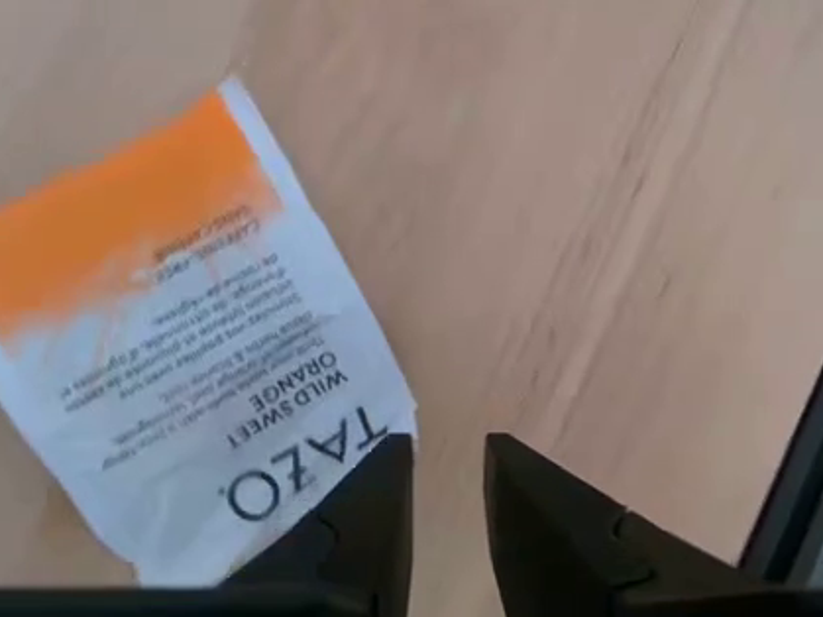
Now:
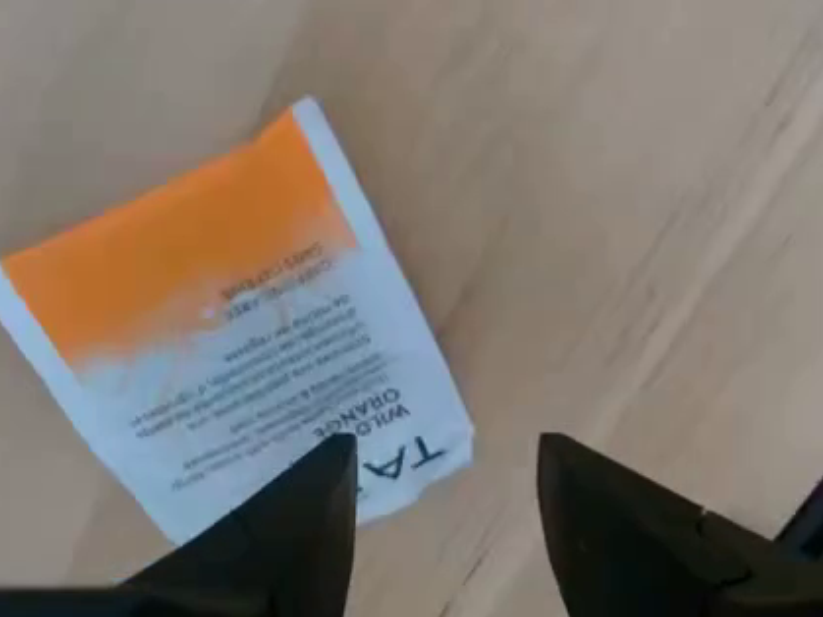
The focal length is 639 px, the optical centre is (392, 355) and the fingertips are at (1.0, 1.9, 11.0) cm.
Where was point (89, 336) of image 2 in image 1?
[19, 304]
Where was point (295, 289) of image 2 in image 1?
[225, 249]
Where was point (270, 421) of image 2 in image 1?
[204, 387]
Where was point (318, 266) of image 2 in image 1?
[246, 227]
